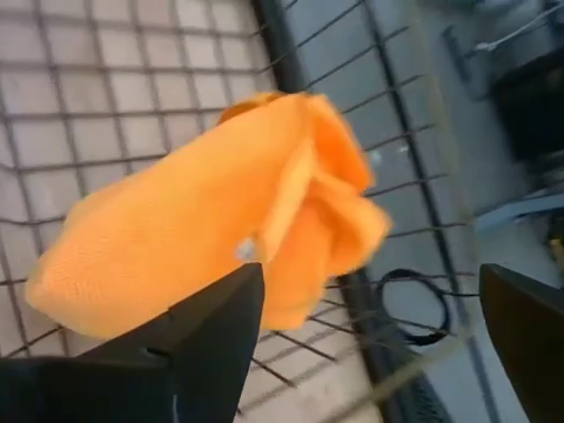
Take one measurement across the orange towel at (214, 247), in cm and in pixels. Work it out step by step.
Actual span ≈ 15.2 cm
Endpoints: (79, 331), (362, 156)
Apparent span = √((362 - 79)² + (331 - 156)²) = 333 px
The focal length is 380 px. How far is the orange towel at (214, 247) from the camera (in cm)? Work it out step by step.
Depth = focal length · actual span / apparent span = 380 · 15.2 / 333 = 17.3 cm
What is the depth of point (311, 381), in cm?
27.3
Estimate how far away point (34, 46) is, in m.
0.206
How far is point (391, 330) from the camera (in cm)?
30.5
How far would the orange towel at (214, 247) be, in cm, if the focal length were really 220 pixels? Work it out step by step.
Depth = focal length · actual span / apparent span = 220 · 15.2 / 333 = 10.0 cm
